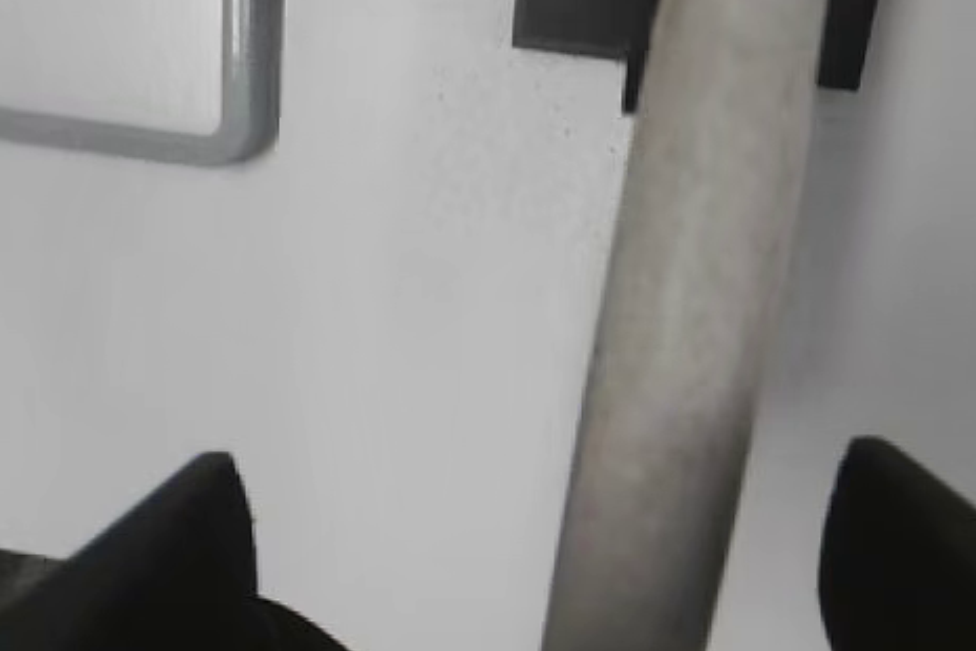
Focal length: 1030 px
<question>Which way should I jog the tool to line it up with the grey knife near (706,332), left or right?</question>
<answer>right</answer>
